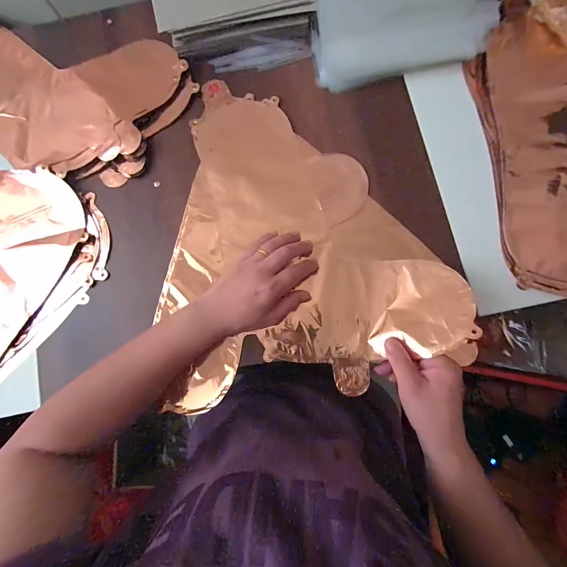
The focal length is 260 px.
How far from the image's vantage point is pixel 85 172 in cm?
37.1

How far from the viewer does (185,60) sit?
381mm

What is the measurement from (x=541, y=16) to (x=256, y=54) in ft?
1.325

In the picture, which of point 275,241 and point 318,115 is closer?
point 275,241

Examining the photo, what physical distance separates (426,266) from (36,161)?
55.3 centimetres

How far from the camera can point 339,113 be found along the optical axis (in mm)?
375

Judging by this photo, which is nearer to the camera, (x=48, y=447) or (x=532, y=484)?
(x=48, y=447)

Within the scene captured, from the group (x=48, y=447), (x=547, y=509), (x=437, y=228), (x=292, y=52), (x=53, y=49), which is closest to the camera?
(x=48, y=447)

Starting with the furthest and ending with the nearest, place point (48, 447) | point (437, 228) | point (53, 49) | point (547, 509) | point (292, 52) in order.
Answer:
point (547, 509) > point (53, 49) > point (292, 52) > point (437, 228) > point (48, 447)

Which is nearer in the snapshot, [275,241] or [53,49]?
[275,241]

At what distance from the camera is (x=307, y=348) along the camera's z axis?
0.336 m

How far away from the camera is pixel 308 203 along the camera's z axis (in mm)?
358

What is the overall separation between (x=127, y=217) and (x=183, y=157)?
0.113 metres

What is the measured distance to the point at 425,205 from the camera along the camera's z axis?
349 mm

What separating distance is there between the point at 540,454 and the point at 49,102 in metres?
1.165

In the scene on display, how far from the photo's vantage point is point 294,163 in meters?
0.361

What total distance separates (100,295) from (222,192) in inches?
8.44

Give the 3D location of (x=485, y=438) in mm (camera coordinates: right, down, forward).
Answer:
(499, 383, 652)

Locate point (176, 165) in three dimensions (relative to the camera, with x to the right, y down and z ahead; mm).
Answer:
(-149, -165, 368)

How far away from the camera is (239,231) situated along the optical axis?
1.174 ft

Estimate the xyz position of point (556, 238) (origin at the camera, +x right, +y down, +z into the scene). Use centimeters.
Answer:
(34.8, -5.7, 33.5)

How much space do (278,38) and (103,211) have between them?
349 millimetres

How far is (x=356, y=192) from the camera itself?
0.353 metres
